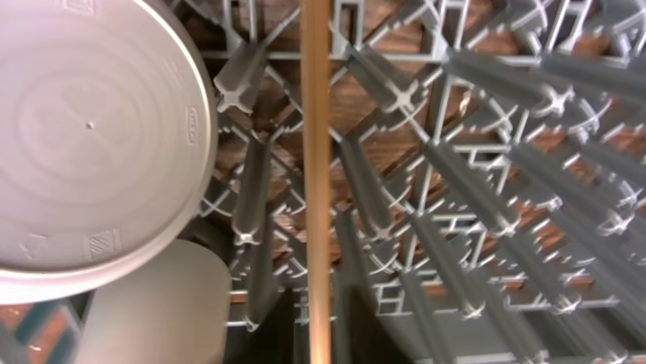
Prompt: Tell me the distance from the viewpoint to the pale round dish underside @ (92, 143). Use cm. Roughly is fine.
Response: about 9 centimeters

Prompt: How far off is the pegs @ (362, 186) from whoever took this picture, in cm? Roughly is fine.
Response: about 15 centimeters

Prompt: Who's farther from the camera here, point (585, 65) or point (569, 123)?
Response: point (569, 123)

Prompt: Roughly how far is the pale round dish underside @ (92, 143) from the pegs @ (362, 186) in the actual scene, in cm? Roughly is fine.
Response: about 10 centimeters

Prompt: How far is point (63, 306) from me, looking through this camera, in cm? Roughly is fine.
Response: about 17 centimeters

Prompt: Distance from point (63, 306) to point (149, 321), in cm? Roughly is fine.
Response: about 6 centimeters

